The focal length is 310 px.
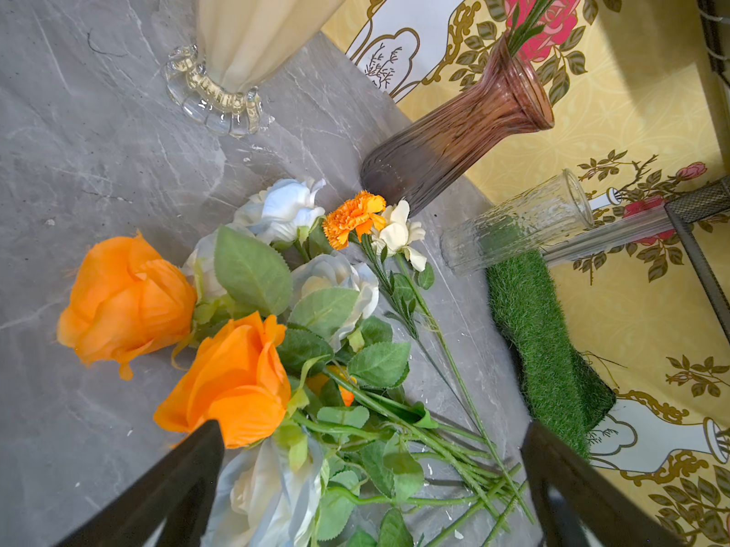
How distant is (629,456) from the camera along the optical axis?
0.613 meters

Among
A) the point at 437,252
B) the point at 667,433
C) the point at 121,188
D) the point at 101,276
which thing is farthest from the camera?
the point at 667,433

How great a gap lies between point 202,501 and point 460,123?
1.160 feet

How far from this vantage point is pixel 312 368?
7.76 inches

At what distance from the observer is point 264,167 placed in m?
0.323

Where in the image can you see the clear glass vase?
[519,220]

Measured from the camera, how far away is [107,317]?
0.504 feet

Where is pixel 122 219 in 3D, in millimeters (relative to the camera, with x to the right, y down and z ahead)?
(-180, -38, 228)

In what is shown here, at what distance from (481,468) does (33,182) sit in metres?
0.507

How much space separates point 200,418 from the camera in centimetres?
13.9

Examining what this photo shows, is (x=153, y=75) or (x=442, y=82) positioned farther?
(x=442, y=82)

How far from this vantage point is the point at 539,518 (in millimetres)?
87

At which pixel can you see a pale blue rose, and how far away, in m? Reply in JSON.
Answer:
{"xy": [268, 492], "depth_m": 0.166}

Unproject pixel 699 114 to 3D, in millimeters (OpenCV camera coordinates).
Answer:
(595, -265, 528)

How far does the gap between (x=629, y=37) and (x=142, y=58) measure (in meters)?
0.650

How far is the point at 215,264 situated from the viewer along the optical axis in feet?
0.602

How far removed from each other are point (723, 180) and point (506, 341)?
19.96 inches

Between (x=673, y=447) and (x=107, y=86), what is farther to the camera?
(x=673, y=447)

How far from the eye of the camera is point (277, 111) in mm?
359
